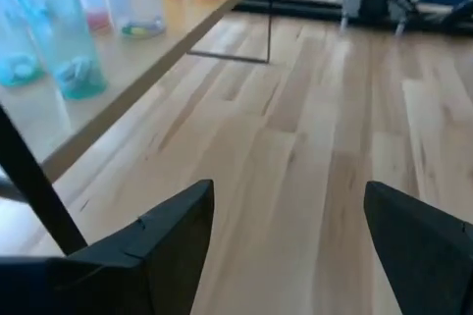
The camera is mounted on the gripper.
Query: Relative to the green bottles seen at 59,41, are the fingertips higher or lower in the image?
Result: Lower.
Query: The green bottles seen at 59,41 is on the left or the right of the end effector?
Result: Left.
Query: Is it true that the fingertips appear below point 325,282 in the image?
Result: No.
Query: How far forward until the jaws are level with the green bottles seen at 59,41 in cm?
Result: 5.2 cm.
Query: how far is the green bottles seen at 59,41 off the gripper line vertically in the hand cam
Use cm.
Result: Up by 4.9 cm.
